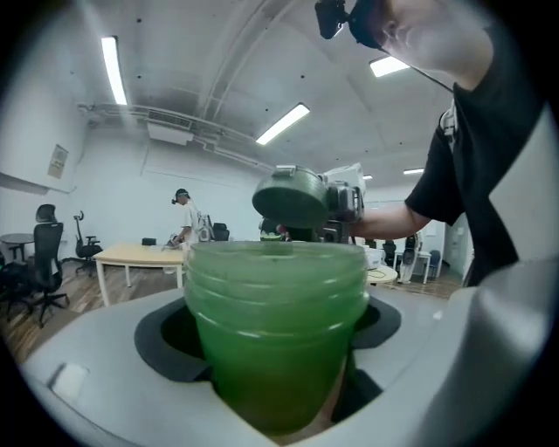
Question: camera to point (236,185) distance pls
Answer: About 345.2 centimetres.

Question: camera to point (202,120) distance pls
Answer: About 182.6 centimetres.

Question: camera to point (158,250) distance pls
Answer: About 138.1 centimetres.

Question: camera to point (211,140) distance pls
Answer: About 243.2 centimetres.

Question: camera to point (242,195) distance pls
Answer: About 357.9 centimetres.

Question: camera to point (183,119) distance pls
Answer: About 177.2 centimetres.

